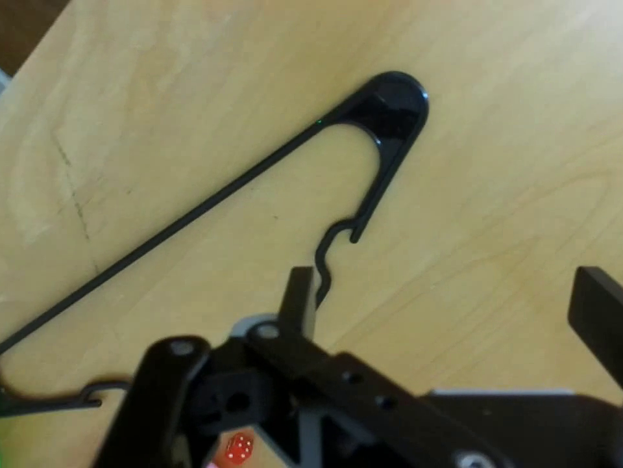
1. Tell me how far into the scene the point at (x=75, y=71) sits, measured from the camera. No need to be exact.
The point at (x=75, y=71) is at a depth of 12 in.
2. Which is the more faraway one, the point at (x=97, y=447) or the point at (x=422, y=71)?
As for the point at (x=97, y=447) and the point at (x=422, y=71), the farther away is the point at (x=97, y=447).
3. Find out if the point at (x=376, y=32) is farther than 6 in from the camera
Yes.
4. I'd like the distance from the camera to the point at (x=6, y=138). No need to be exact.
The z-distance from the camera to the point at (x=6, y=138) is 13 in.
